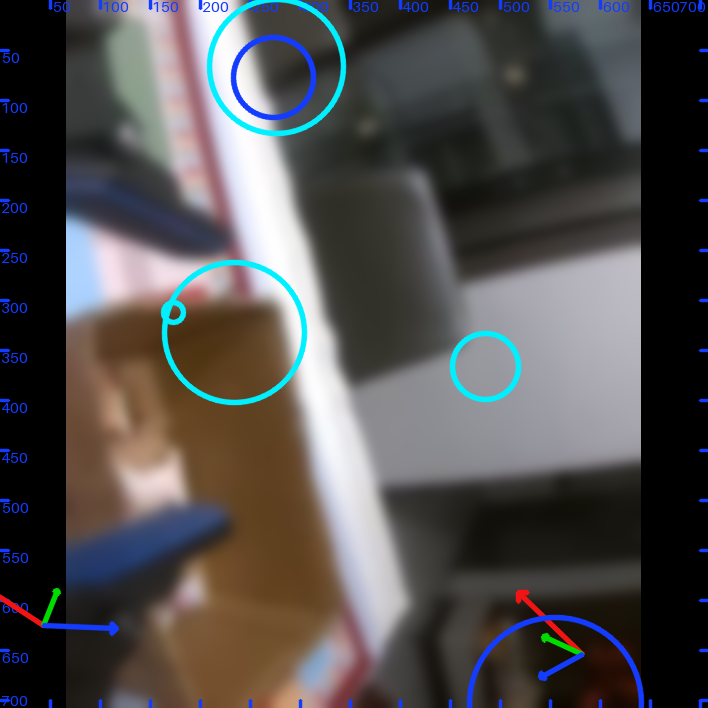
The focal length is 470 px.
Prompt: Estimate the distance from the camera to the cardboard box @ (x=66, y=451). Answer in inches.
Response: 7.8

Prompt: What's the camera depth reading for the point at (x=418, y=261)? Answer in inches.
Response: 33.6

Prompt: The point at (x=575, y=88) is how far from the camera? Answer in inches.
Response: 43.1

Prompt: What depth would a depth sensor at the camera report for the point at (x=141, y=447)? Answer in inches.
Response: 13.5

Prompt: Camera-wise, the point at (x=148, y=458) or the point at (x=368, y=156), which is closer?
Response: point at (x=148, y=458)

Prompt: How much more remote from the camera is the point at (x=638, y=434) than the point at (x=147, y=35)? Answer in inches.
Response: 27.7

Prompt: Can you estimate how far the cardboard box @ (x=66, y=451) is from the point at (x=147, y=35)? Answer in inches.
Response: 19.2

